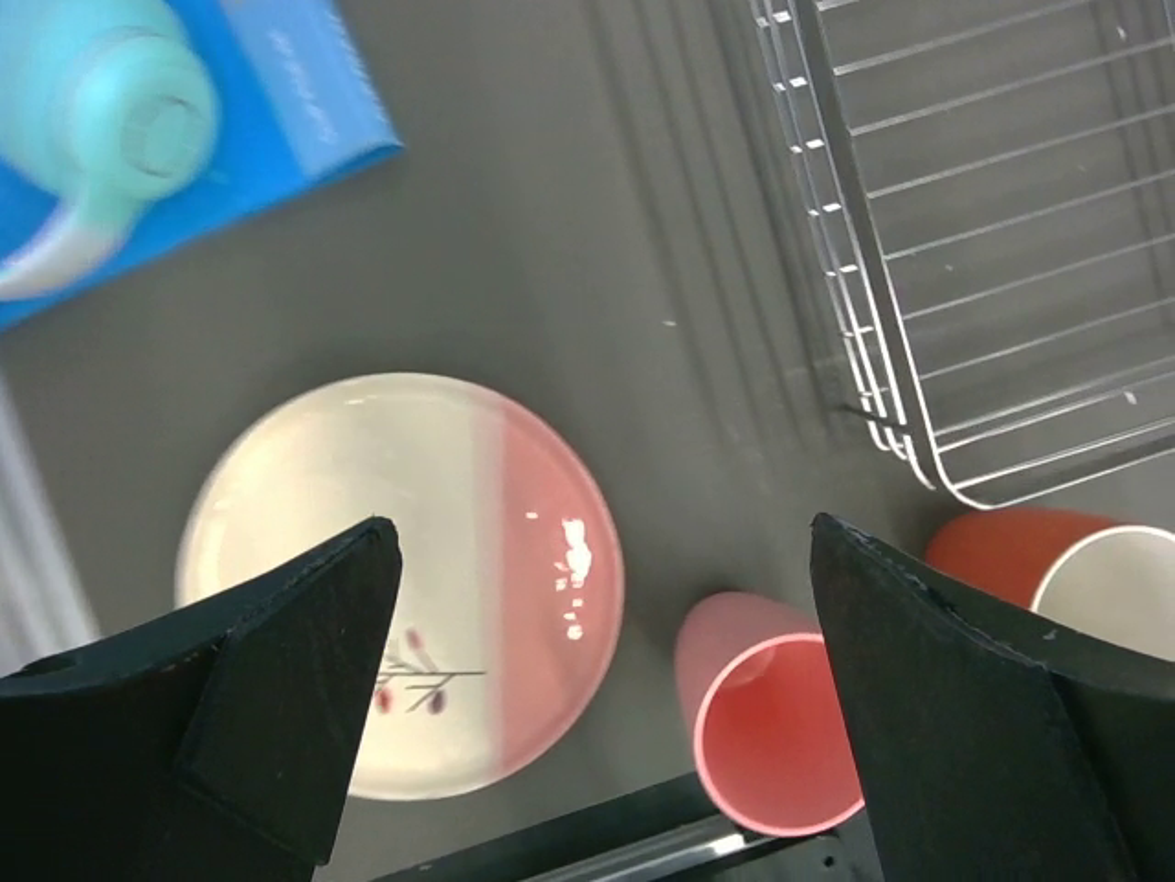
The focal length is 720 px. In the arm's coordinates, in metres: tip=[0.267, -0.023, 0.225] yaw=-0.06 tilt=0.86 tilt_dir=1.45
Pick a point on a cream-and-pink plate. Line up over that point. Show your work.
Cream-and-pink plate: at (511, 588)
Where the gripper would land: (575, 475)
Offset right in the image ≈ -0.032 m
Offset up in the image ≈ -0.056 m
Image right, in the arm's axes = (cos(yaw), sin(yaw)) = (cos(-0.06), sin(-0.06)) = (0.998, -0.060)
Image up, in the arm's axes = (-sin(yaw), cos(yaw)) = (0.060, 0.998)
Move = offset right × image right + offset up × image up = -0.032 × (0.998, -0.060) + (-0.056) × (0.060, 0.998) = (-0.035, -0.054) m
Target = tip + move = (0.267, -0.023) + (-0.035, -0.054) = (0.232, -0.077) m
Distance to move = √((-0.035)² + (-0.054)²) = 0.064 m
Lined up before moving (within 0.02 m)? 0.064 ≥ 0.02, so no
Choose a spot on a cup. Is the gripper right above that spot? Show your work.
Cup: at (773, 757)
Where the gripper would land: (575, 475)
Offset right in the image ≈ 0.082 m
Offset up in the image ≈ -0.118 m
Image right, in the arm's axes = (cos(yaw), sin(yaw)) = (cos(-0.06), sin(-0.06)) = (0.998, -0.060)
Image up, in the arm's axes = (-sin(yaw), cos(yaw)) = (0.060, 0.998)
Move = offset right × image right + offset up × image up = 0.082 × (0.998, -0.060) + (-0.118) × (0.060, 0.998) = (0.075, -0.123) m
Target = tip + move = (0.267, -0.023) + (0.075, -0.123) = (0.342, -0.146) m
Distance to move = √(0.075² + (-0.123)²) = 0.144 m
Lined up (within 0.02 m)? 0.144 ≥ 0.02, so no
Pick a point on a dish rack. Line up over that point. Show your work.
Dish rack: at (977, 151)
Where the gripper would land: (575, 475)
Offset right in the image ≈ 0.204 m
Offset up in the image ≈ 0.163 m
Image right, in the arm's axes = (cos(yaw), sin(yaw)) = (cos(-0.06), sin(-0.06)) = (0.998, -0.060)
Image up, in the arm's axes = (-sin(yaw), cos(yaw)) = (0.060, 0.998)
Move = offset right × image right + offset up × image up = 0.204 × (0.998, -0.060) + 0.163 × (0.060, 0.998) = (0.213, 0.150) m
Target = tip + move = (0.267, -0.023) + (0.213, 0.150) = (0.480, 0.127) m
Distance to move = √(0.213² + 0.150²) = 0.261 m
Lined up before moving (within 0.02 m)? 0.261 ≥ 0.02, so no
